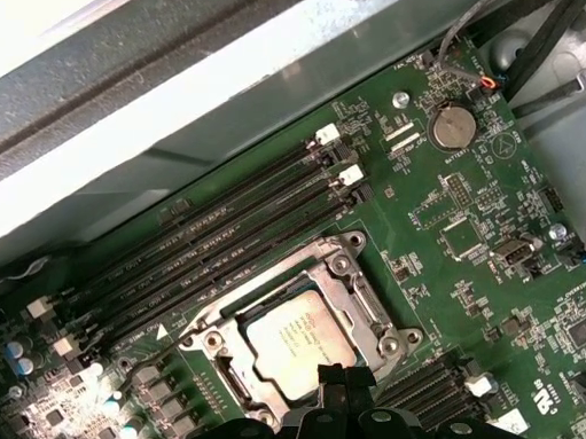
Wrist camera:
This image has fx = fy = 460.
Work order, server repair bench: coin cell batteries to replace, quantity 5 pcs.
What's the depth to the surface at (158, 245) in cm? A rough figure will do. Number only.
22
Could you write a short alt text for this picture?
A green circuit board inside a metal computer case, seen from above with a black gripper at the bottom edge.
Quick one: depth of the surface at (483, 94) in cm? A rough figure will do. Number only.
20
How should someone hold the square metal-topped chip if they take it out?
By its edges, without touching the contacts.
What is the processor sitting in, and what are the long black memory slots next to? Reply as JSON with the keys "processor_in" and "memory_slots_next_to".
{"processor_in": "metal-framed socket", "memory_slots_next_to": "processor socket"}
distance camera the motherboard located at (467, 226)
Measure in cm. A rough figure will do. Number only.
22
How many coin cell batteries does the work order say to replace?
The work order says to replace 5 pcs.
